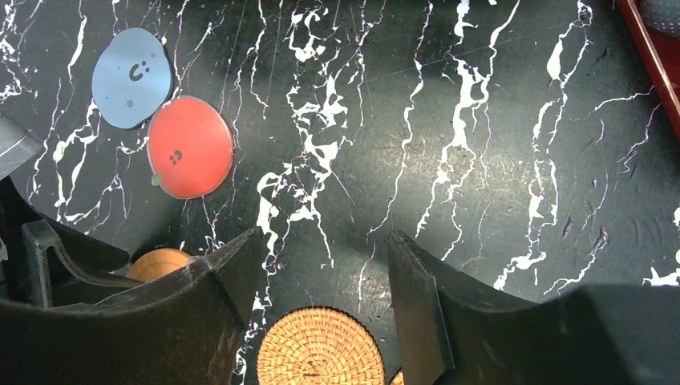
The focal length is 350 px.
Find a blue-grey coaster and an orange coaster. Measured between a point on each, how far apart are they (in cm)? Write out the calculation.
Blue-grey coaster: pixel (133, 72), depth ~ 30.9 cm
Orange coaster: pixel (190, 148), depth ~ 29.6 cm
Gap across the image ~ 9.1 cm
Depth gap = 30.9 - 29.6 = 1.3 cm
Distance = sqrt(gap across the image**2 + depth gap**2) = sqrt(9.1**2 + 1.3**2) = 9.2 cm
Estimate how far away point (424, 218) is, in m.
0.25
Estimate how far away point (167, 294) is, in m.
0.08
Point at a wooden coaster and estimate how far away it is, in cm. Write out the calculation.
Pixel: (319, 348)
Edge pixels: (261, 346), (376, 346)
Size in pixels = 376 - 261 = 115 px
Actual size ~ 9.1 cm
Depth = focal length * actual size / size in pixels = 350 * 9.1 / 115 = 27.7 cm
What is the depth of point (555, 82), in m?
0.24
